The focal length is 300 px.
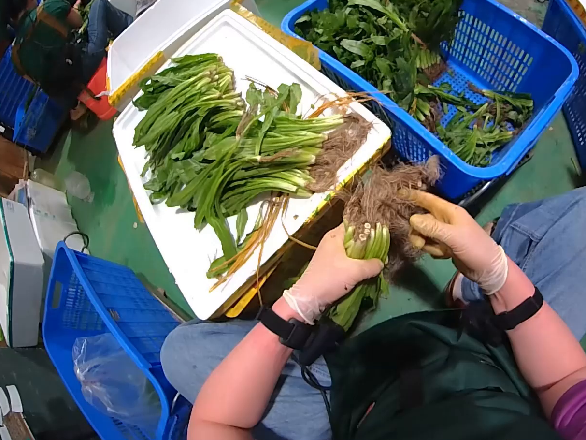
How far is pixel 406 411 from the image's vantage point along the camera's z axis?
0.316 meters

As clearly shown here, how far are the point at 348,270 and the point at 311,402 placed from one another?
22.6 cm

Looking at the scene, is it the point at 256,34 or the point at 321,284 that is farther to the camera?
the point at 256,34

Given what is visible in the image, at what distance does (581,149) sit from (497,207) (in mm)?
366

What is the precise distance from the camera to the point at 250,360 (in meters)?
0.311

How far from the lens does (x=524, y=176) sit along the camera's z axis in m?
0.623

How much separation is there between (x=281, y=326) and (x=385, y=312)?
0.466m

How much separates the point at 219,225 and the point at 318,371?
0.287m

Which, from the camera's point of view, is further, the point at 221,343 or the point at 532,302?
the point at 221,343

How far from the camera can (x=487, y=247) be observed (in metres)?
0.285

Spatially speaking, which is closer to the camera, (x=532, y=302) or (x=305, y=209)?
(x=532, y=302)

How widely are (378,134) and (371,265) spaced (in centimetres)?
21.1

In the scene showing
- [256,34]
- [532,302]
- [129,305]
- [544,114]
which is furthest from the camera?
[129,305]

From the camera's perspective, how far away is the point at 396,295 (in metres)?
0.709

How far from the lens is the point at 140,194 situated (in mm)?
591

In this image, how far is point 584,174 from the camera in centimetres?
55.6

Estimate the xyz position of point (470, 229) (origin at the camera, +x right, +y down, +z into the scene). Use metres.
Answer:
(0.199, 0.013, 0.294)

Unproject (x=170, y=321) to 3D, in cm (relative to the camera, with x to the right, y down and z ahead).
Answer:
(-36.2, 28.6, 76.4)

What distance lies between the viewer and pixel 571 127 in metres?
0.576

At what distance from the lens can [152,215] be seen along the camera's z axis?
22.58 inches

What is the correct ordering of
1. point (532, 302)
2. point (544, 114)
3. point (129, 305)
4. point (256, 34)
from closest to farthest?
point (532, 302) → point (544, 114) → point (256, 34) → point (129, 305)

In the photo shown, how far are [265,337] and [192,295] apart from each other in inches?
8.91

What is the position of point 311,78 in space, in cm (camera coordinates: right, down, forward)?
(2.4, -25.5, 49.8)
